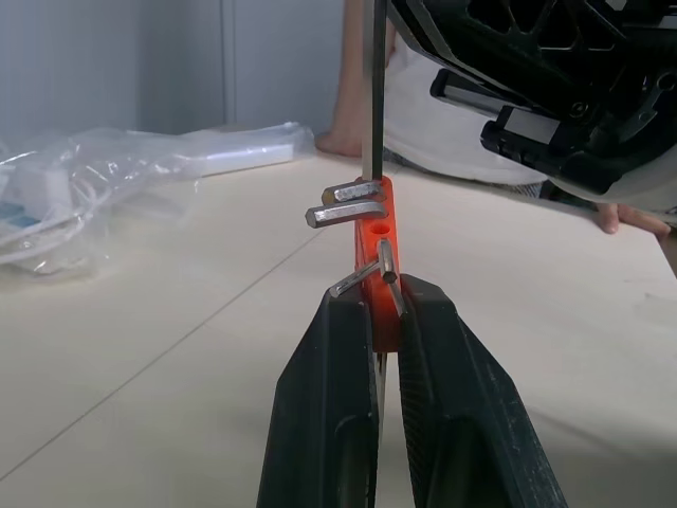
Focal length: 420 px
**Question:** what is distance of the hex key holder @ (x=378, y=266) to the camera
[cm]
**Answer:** 9 centimetres

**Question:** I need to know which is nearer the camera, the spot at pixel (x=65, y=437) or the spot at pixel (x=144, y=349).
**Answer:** the spot at pixel (x=65, y=437)

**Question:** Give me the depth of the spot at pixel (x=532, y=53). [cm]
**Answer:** 10 centimetres

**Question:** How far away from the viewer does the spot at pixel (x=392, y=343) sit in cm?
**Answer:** 8 centimetres

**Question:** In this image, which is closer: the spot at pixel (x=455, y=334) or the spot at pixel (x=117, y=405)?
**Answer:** the spot at pixel (x=455, y=334)

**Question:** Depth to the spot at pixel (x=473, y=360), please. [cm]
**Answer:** 7 centimetres

